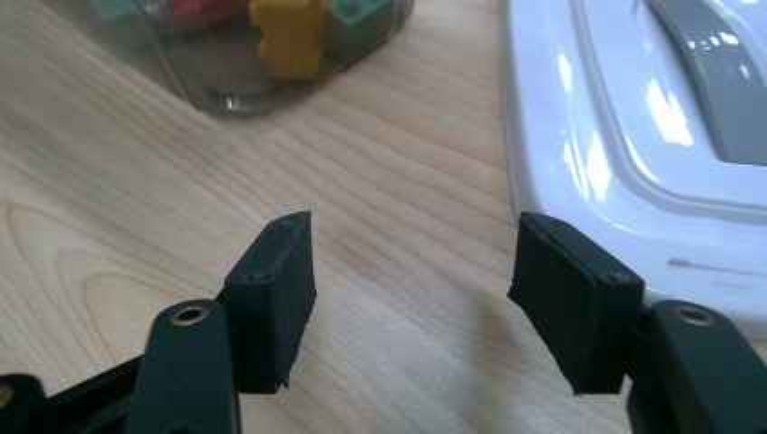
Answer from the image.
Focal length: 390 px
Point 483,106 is 0.0 cm above the table.
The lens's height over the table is 11.2 cm.
